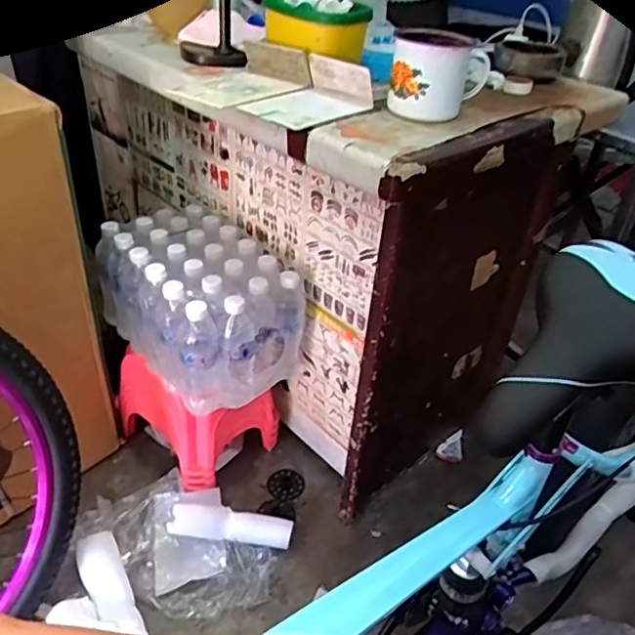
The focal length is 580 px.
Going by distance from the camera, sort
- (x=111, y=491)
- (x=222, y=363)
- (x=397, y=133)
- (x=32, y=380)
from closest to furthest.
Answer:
(x=397, y=133)
(x=32, y=380)
(x=222, y=363)
(x=111, y=491)

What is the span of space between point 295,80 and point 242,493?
0.801 metres

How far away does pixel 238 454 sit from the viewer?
126.1 cm

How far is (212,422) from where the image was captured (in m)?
1.057

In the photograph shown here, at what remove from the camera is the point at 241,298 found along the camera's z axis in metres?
0.912

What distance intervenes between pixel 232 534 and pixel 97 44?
0.908 meters

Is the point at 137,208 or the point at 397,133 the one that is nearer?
the point at 397,133

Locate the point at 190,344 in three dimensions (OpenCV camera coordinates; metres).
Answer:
(-0.199, 0.042, 0.911)

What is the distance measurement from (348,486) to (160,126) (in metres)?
0.831

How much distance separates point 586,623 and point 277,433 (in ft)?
2.207

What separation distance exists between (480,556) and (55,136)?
0.772 metres

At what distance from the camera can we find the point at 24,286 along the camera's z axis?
905 millimetres

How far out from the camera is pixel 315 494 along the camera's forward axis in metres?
1.187

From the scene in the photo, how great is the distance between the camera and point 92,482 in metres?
1.180

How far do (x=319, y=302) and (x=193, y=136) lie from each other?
431mm

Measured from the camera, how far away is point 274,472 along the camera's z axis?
1244 mm

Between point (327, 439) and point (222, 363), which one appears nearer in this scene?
point (222, 363)

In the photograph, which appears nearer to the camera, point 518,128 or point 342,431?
point 518,128

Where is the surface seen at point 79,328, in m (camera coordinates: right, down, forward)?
(-0.414, 0.020, 1.011)

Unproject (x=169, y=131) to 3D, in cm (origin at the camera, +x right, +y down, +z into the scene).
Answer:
(-30.9, -38.8, 121.1)

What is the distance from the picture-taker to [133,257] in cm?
99.9

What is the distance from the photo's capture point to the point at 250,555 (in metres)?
1.039

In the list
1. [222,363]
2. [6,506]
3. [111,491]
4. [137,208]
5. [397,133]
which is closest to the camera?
[397,133]
